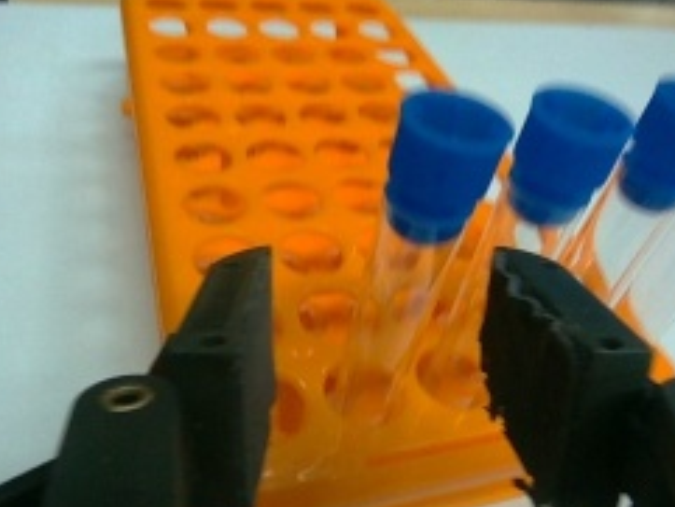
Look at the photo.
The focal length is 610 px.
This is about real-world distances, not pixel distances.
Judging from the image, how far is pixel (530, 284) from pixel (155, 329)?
Straight line: 0.14 m.
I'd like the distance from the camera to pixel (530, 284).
The camera is 0.09 m from pixel (530, 284).
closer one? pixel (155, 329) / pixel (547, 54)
Pixel (155, 329), it seems.
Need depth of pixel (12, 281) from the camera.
It's roughly 0.20 m from the lens.
